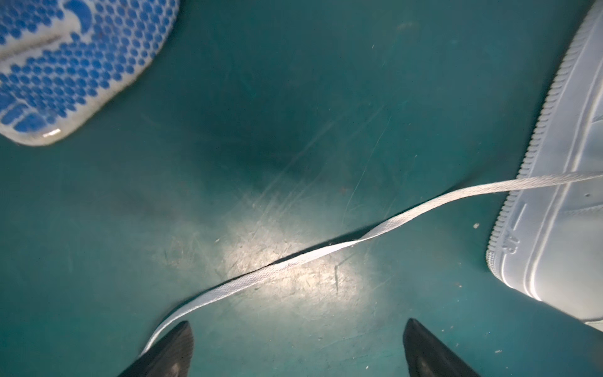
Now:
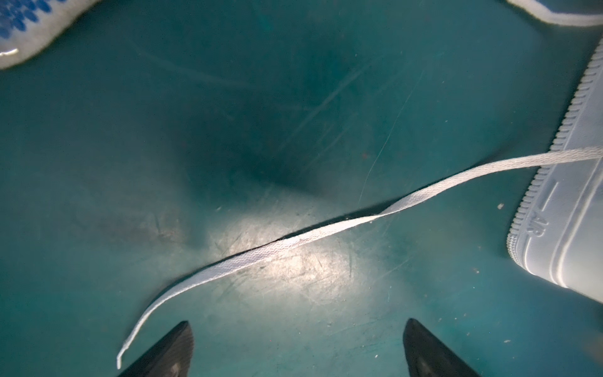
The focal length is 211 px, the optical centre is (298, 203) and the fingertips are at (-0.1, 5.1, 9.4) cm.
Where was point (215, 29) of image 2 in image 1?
[211, 100]
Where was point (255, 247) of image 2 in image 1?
[249, 272]
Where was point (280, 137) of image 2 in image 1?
[268, 179]
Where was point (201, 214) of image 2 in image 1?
[202, 246]
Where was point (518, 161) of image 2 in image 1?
[485, 187]
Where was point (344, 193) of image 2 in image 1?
[326, 222]
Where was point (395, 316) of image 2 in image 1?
[382, 329]
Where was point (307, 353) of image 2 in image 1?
[300, 365]
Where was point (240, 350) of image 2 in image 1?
[239, 363]
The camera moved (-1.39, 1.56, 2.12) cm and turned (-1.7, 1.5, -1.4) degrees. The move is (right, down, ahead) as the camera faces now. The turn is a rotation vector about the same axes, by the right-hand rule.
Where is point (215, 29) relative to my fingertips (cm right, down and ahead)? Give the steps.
Match in image 1: (211, 100)
Lens distortion: small
Without the rotation = (211, 100) rotated by (1.7, -1.5, 1.4) degrees = (206, 89)
Disparity in y = 89 - 29 = 60 px
Pixels from centre = 89 - 203 = -114 px
Depth = (focal length * move down - pixels from centre * move ahead) / disparity = (211 * 1.56 - (-114) * 2.12) / 60 = (329.16 - (-241.68)) / 60 = 570.84 / 60 = 9.5 cm
Right of the camera ≈ -3.8 cm
Down from the camera ≈ -7.3 cm
From the fingertips = (right, down, depth) - fingertips = (-3.8, -7.3, 9.5) - (-0.1, 5.1, 9.4) = (-3.7, -12.4, 0.1) cm
Between the fingers? no
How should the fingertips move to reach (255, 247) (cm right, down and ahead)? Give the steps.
Match in image 1: (249, 272)
Lens distortion: small, but non-square pixels can throw off triangulation
Depth by eye ≈ 13.9 cm
Right of the camera ≈ -2.8 cm
Down from the camera ≈ 2.7 cm
From the fingertips = (right, down, depth) - fingertips = (-2.8, 2.7, 13.9) - (-0.1, 5.1, 9.4) = (-2.7, -2.4, 4.5) cm
Between the fingers? no
